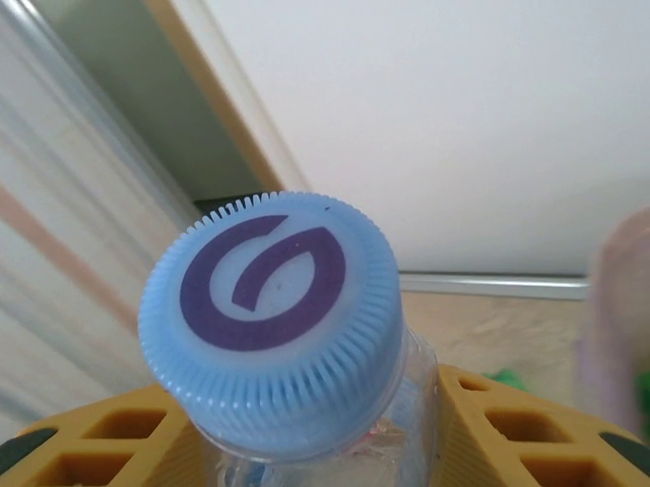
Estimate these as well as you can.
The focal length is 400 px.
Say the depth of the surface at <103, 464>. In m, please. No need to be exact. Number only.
0.06

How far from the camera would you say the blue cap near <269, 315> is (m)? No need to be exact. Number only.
0.06

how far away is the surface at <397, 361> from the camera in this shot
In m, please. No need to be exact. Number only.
0.07

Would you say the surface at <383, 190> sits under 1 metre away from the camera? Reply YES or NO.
YES.

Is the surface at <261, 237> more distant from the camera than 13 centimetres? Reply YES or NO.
NO.

